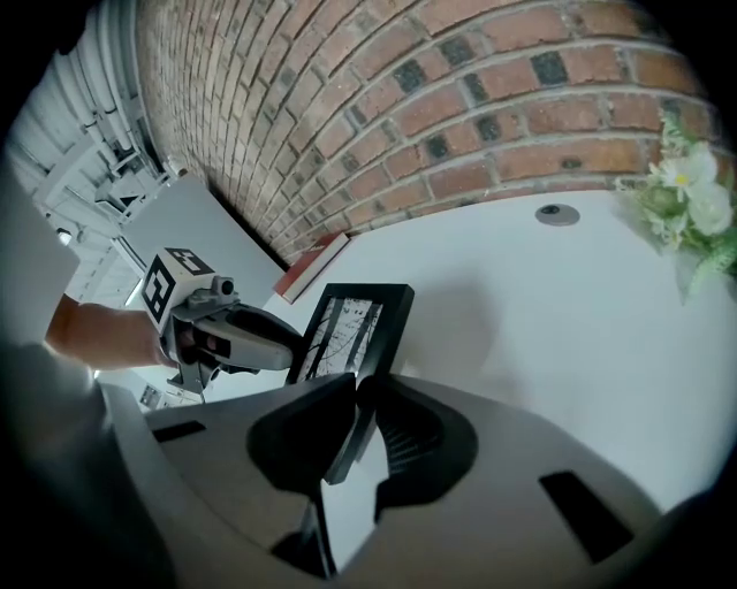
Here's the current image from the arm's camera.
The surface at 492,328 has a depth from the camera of 13 cm.
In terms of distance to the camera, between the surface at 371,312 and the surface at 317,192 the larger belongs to the surface at 317,192.
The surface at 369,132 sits 25 cm from the camera.
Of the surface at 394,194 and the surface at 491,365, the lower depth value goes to the surface at 491,365.
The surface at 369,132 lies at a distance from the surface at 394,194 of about 13 cm.
